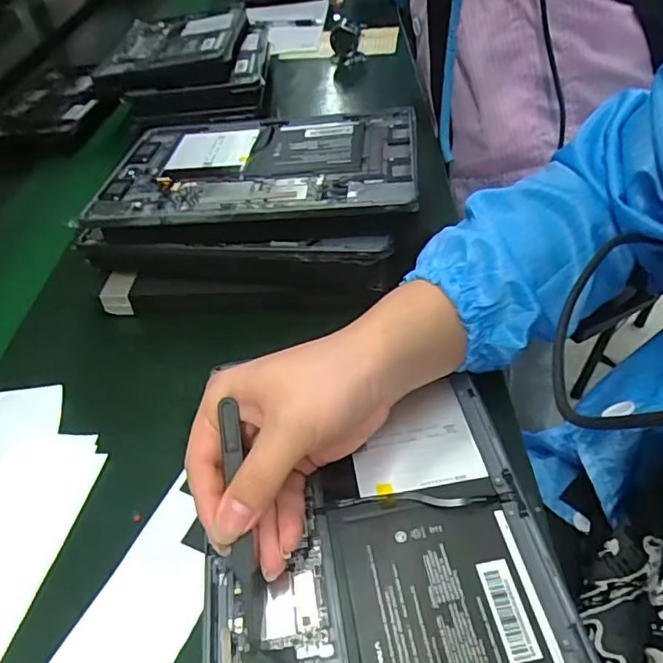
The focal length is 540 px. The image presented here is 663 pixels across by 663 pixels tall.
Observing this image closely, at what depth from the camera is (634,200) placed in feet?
0.996

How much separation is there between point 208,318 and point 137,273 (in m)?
0.071

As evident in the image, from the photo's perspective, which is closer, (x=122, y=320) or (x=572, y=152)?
(x=572, y=152)

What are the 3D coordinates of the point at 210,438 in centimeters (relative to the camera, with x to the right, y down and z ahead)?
(-6.0, 5.2, 26.5)

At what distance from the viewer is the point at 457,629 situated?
241 millimetres

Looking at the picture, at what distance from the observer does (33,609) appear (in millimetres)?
295

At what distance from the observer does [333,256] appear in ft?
1.304

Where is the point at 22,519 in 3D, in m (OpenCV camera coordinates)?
(-0.192, 0.117, 0.335)

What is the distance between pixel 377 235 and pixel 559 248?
5.35 inches

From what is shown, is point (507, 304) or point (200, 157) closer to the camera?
point (507, 304)

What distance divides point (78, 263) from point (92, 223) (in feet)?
0.167

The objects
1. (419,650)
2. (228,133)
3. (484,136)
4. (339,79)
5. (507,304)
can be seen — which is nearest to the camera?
(419,650)

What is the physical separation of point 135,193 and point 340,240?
0.177 metres

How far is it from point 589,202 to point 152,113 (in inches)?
22.52

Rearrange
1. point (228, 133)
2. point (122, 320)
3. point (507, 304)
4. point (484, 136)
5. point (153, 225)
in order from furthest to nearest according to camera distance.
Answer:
point (484, 136) → point (228, 133) → point (122, 320) → point (153, 225) → point (507, 304)

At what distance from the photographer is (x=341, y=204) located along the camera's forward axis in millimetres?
386

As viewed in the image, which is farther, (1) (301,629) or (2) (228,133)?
(2) (228,133)

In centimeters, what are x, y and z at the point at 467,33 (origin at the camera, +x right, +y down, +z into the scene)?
(13.7, -29.9, 54.2)

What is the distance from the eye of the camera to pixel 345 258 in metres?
0.396

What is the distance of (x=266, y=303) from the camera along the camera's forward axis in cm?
44.0

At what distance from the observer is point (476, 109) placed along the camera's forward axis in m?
0.586

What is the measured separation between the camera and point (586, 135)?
0.350 m

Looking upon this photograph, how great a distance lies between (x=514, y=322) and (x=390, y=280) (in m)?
0.131
